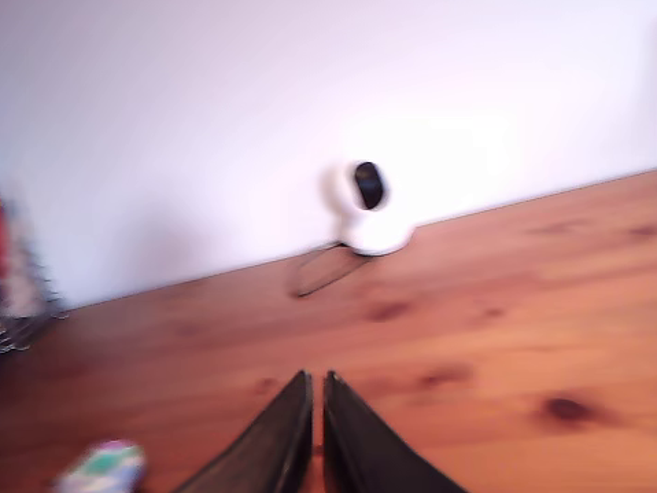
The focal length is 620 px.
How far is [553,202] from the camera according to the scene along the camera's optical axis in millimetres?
752

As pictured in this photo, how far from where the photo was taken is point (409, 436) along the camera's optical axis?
45.1 cm

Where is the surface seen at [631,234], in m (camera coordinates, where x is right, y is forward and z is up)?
(0.292, 0.617, 0.012)

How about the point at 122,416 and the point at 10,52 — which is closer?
the point at 122,416

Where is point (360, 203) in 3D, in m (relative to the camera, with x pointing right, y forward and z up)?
(0.039, 0.776, 0.053)

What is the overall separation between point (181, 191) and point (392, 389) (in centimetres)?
51.5

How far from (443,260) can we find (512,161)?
6.91 inches

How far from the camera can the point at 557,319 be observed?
20.58 inches

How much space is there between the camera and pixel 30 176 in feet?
3.100

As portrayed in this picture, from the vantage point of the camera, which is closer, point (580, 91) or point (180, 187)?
point (580, 91)

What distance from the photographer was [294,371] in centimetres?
58.8

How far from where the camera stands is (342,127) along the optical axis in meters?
0.810

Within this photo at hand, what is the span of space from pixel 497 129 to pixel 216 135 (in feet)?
1.206

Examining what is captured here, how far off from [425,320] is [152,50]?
509 mm

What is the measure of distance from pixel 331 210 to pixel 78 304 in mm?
481

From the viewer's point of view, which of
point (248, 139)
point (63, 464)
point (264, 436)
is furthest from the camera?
point (248, 139)

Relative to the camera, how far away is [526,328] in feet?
1.721

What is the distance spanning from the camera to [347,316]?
656 mm

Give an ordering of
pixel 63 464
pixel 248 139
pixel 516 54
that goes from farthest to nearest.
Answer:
pixel 248 139
pixel 516 54
pixel 63 464

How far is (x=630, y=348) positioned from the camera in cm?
45.9

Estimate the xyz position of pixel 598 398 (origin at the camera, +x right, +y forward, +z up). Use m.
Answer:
(0.179, 0.422, -0.101)

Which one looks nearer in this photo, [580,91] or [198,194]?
[580,91]

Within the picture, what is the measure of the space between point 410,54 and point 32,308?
27.95 inches
